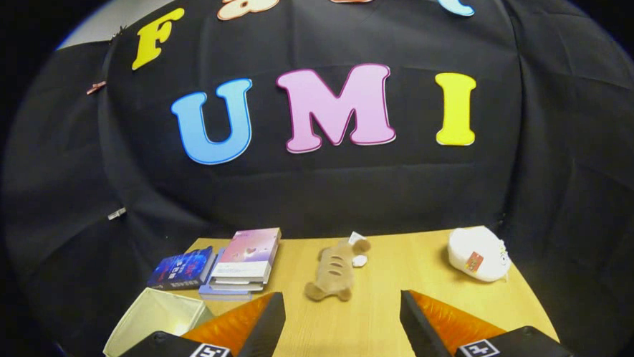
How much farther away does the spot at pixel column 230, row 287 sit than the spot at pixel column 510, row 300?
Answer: 7.6 in
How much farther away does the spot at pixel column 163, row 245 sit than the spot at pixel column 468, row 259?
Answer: 21.6 in
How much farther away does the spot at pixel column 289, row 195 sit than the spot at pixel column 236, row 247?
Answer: 7.0 in
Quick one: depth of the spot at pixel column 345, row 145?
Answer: 29.8 in
